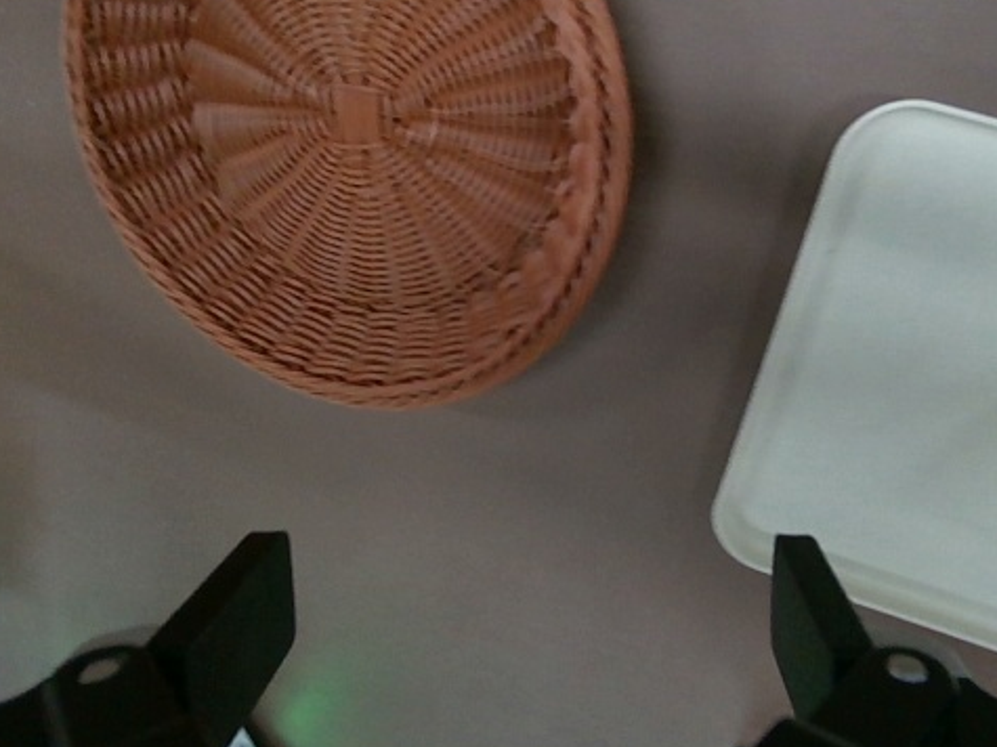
Query: In the direction the gripper is pointing, how far off is the tray at (930,336), in centimeters? Digits only.
Result: 23.2
Query: left or right to line up w/ the tray at (930,336)?
Result: right
